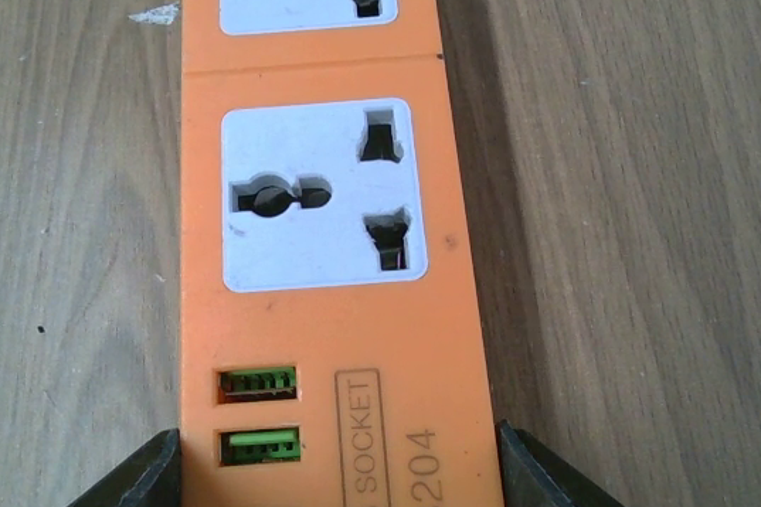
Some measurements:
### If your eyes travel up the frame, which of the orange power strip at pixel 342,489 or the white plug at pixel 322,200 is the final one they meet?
the white plug

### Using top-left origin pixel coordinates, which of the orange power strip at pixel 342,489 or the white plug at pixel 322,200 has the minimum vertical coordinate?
the white plug

